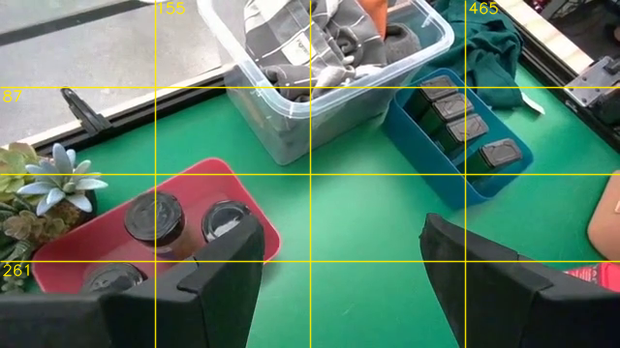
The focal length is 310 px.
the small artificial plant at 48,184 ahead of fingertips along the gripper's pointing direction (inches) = 5.9
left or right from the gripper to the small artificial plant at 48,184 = left
